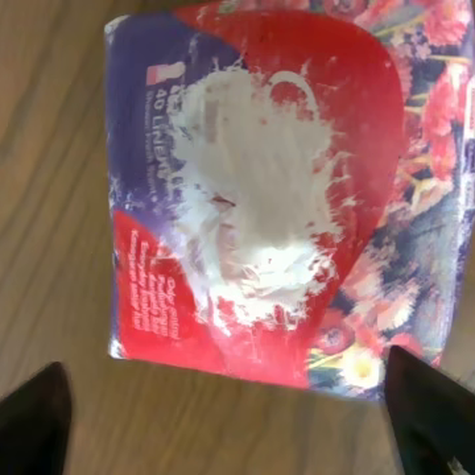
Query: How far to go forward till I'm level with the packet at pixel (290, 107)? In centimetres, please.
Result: Roughly 5.4 cm ahead of the tips.
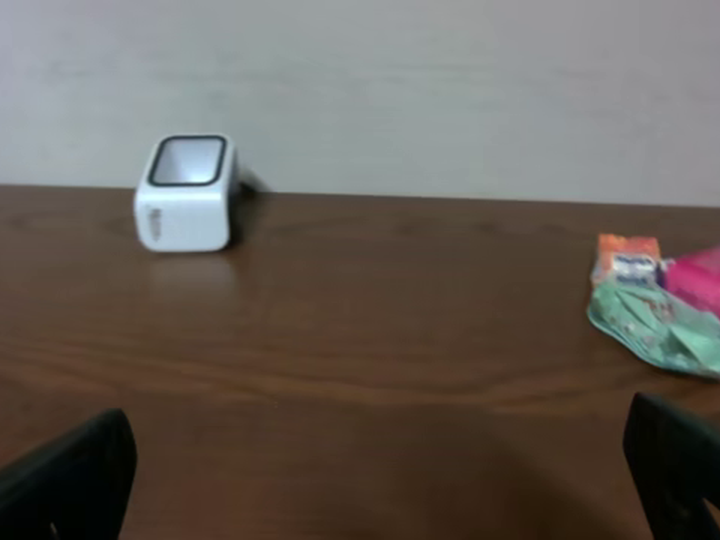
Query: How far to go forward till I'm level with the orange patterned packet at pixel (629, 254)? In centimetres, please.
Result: Roughly 32.7 cm ahead of the tips.
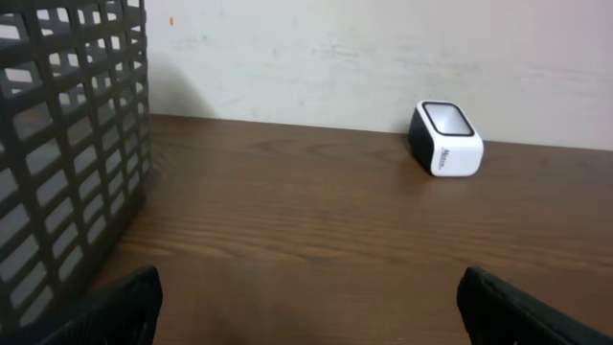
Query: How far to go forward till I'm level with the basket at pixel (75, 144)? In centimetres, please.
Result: Roughly 13.1 cm ahead of the tips.
